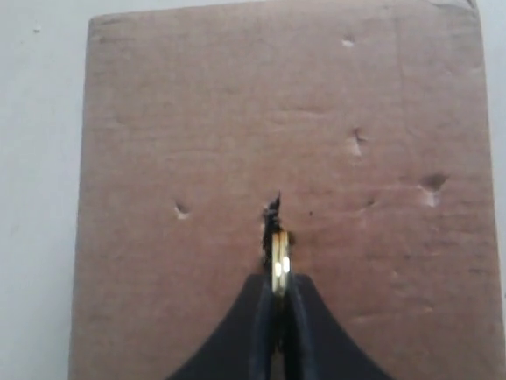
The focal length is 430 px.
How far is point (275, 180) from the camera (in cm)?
13.8
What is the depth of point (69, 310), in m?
0.25
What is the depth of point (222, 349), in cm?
7.9
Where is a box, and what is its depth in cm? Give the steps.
Location: (176, 131)
Edge pixels: (79, 210), (493, 210)
Size in the image = 493 − 79 = 414 px
True size ≈ 13.2 cm
Distance = focal length × true size / size in the image = 430 × 13.2 / 414 = 13.7 cm
